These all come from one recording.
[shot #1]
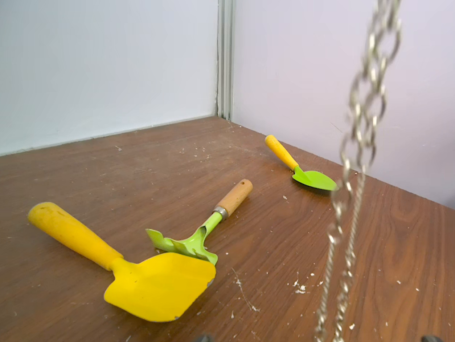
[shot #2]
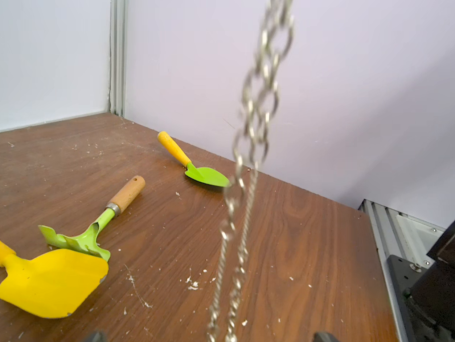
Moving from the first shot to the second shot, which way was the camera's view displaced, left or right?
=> right
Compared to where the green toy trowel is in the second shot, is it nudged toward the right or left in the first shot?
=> right
